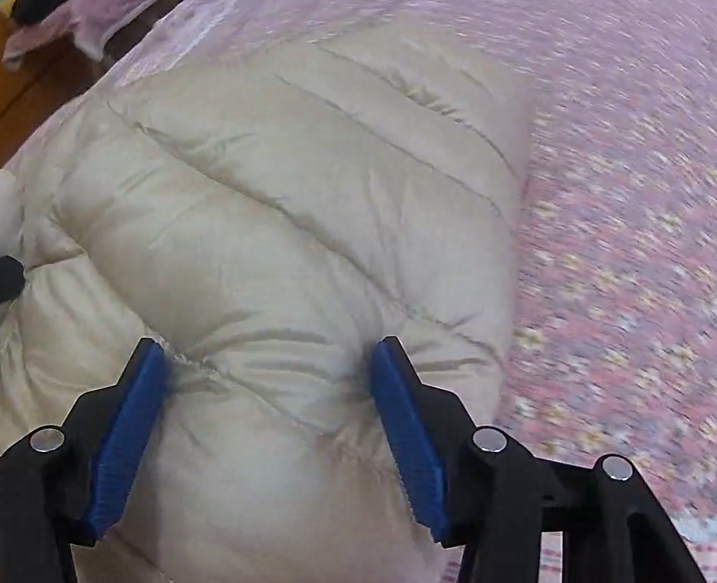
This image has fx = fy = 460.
Out of point column 319, row 432 and point column 608, row 353, the one further from the camera is point column 608, row 353.
Between point column 314, row 397 and point column 434, row 250, the nearer to the camera turns out to be point column 314, row 397.
The estimated depth of the jacket located at column 267, row 237 from the camera is 127 millimeters.
Point column 244, row 490 is at a depth of 100 millimeters.
The distance between the lens and point column 111, row 482 is 69 millimeters.
In the real scene, point column 434, row 250 and the jacket located at column 267, row 237 are separated by 50 millimeters, point to point.
Looking through the camera, point column 105, row 493 is about 65 millimeters away.
The distance from point column 244, row 490 to point column 319, row 432 is 23 millimeters.
